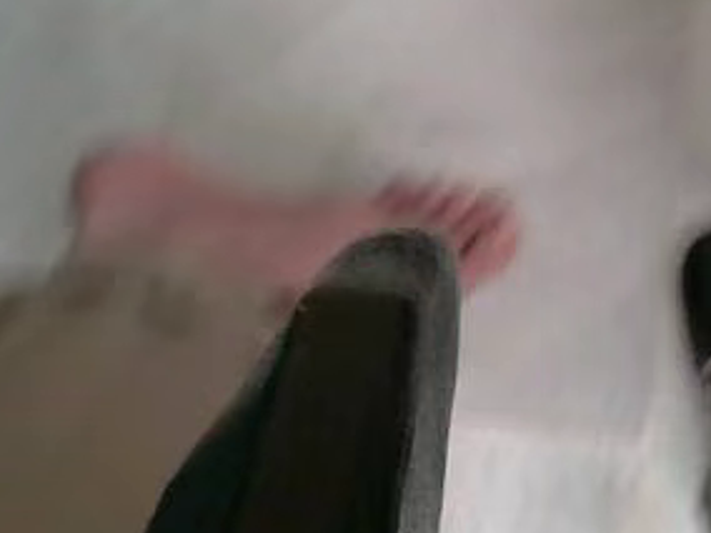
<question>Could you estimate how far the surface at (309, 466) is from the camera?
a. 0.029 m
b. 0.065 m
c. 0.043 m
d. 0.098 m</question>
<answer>b.</answer>
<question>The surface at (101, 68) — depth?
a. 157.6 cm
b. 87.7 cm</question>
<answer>b.</answer>
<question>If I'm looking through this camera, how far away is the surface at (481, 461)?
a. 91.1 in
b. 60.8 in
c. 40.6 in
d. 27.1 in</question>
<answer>d.</answer>
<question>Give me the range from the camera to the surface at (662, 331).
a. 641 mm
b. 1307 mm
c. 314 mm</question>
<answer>a.</answer>
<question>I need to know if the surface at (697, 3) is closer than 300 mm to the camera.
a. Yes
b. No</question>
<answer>b.</answer>
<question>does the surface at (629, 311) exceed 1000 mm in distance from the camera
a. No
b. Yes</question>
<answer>a.</answer>
